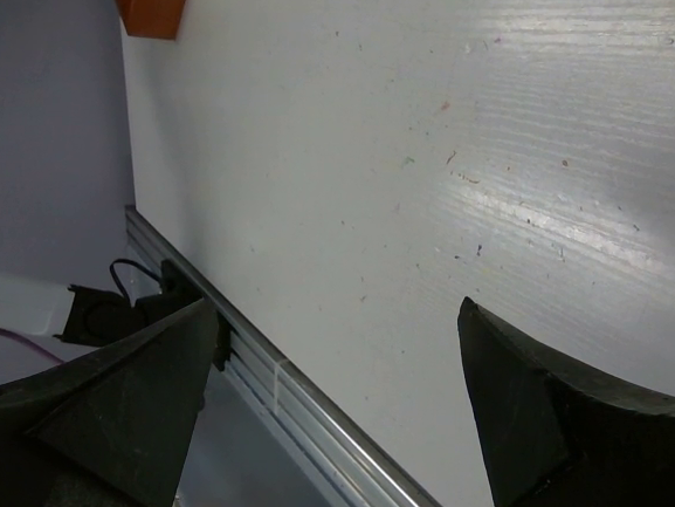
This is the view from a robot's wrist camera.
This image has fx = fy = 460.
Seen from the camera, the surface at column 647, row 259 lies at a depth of 17.8 cm.
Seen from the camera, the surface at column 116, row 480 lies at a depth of 8.8 cm.
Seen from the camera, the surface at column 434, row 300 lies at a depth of 27.4 cm.
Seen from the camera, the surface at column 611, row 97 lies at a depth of 17.8 cm.
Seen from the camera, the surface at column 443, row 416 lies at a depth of 28.5 cm.
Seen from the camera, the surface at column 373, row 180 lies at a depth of 29.8 cm.
